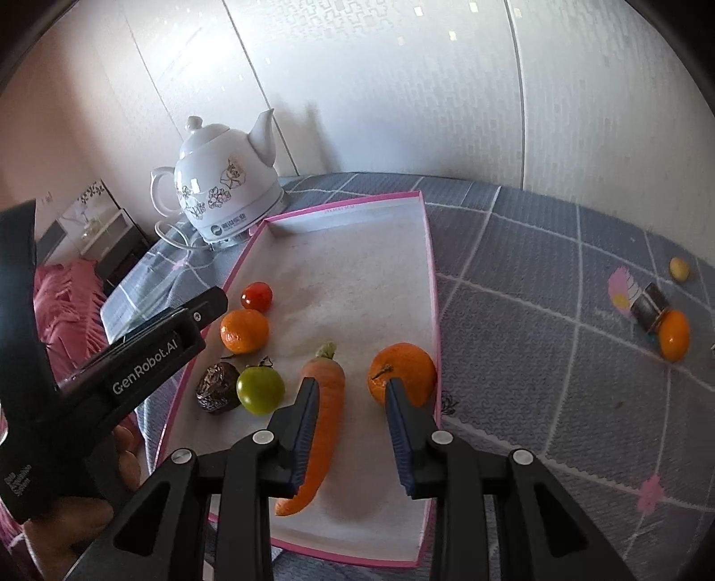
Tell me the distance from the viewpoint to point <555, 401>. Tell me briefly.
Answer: From where the picture was taken, point <555, 401> is about 133 millimeters away.
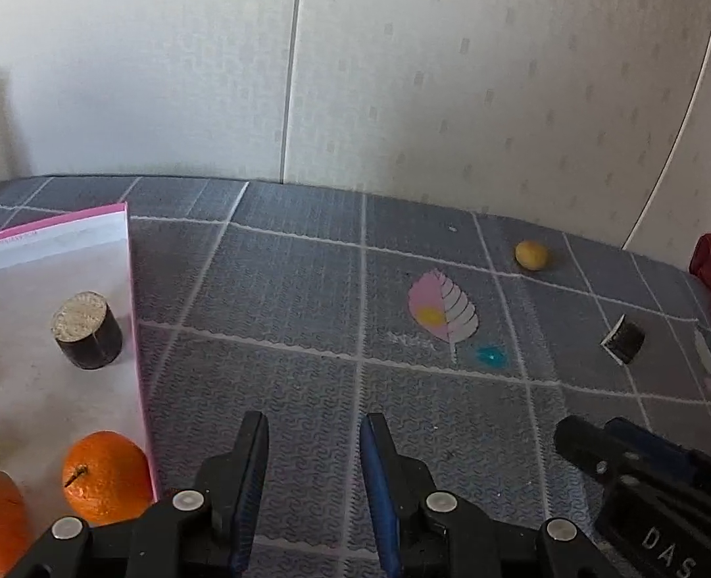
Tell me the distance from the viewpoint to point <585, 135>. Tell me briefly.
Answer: From where the picture was taken, point <585, 135> is about 327 millimeters away.
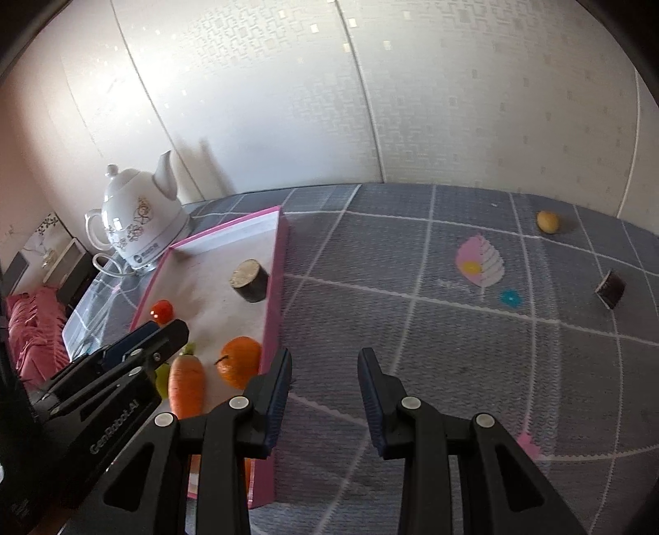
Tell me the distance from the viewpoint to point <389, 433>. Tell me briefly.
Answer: From where the picture was taken, point <389, 433> is about 68 millimeters away.
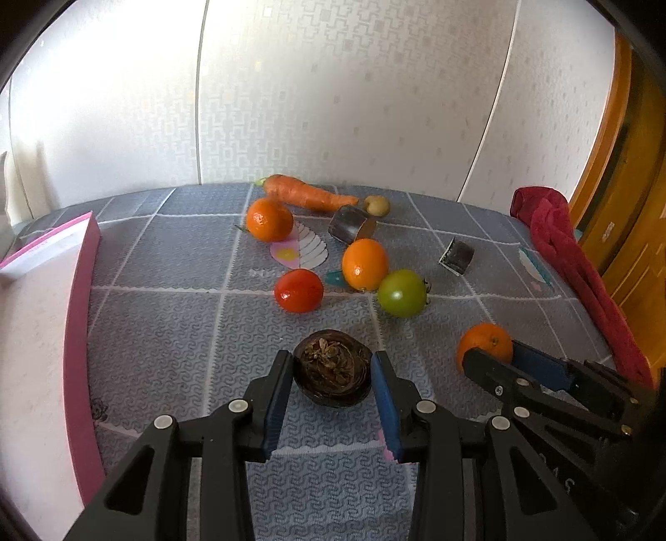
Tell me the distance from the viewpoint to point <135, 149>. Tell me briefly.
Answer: From where the picture was taken, point <135, 149> is about 224 millimeters away.
